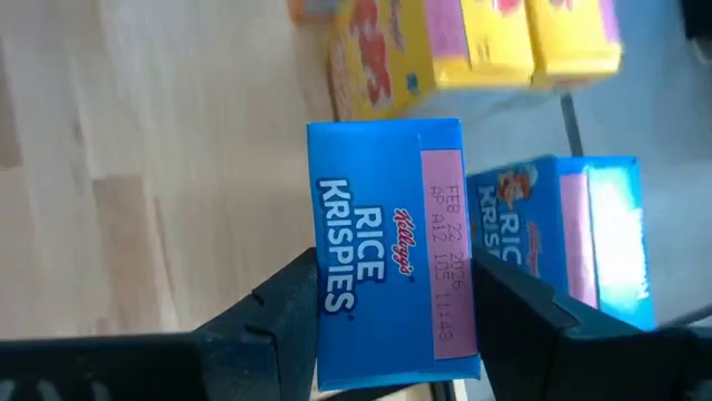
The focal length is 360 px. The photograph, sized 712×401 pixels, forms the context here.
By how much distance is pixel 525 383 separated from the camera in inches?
2.75

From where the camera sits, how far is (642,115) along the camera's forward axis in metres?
1.791

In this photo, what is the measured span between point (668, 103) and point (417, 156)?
242.2cm

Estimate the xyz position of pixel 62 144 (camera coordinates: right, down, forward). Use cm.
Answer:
(-25.7, -4.9, 30.6)

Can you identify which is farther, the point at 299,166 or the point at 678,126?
the point at 678,126

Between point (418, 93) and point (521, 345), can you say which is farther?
point (418, 93)

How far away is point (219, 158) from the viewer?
0.680ft

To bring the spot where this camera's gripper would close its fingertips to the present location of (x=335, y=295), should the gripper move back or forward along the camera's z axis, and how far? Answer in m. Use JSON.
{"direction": "back", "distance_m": 0.018}

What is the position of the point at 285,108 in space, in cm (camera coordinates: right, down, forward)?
(-4.7, -5.7, 22.2)

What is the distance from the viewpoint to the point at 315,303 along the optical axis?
0.083 meters

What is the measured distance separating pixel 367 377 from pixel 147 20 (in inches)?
8.70

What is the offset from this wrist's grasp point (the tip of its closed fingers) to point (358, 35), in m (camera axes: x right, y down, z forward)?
(-0.012, -0.098, 0.062)

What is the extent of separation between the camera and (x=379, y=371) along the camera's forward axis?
3.62 inches

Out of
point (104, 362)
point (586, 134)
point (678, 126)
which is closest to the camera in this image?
point (104, 362)

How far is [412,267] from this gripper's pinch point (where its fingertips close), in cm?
1.6

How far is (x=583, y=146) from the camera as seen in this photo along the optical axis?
1643 mm

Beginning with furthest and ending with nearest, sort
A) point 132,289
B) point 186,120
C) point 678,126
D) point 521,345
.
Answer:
point 678,126 > point 132,289 > point 186,120 > point 521,345

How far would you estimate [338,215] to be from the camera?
9.4 cm

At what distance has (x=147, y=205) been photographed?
1.057 feet

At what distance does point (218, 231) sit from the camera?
204mm

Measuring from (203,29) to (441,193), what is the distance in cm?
19.0

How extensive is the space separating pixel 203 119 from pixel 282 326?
178mm

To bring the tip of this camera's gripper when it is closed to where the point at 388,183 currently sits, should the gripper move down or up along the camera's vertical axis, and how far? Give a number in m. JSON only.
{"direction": "up", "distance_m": 0.023}

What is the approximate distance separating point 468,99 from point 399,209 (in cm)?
6.4

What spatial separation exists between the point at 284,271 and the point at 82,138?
12.85 inches

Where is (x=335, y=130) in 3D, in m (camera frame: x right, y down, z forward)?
(-0.007, -0.019, 0.099)

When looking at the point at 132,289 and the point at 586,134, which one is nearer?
the point at 132,289
